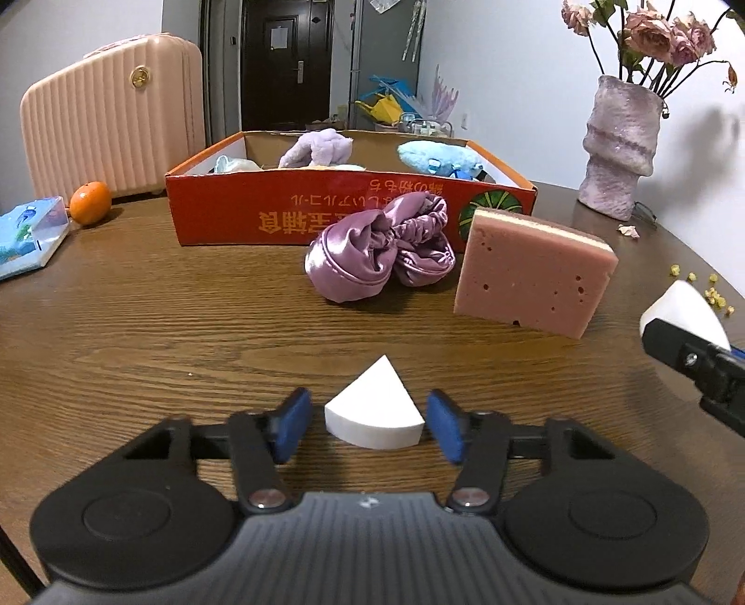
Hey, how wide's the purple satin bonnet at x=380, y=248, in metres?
~0.048 metres
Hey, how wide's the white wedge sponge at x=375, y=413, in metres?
~0.039 metres
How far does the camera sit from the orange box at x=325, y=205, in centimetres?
~27.5 centimetres
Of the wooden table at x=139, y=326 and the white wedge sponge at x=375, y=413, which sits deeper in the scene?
the wooden table
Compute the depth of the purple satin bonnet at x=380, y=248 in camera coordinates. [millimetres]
~226 millimetres
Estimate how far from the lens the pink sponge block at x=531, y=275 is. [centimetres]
~20.5 centimetres
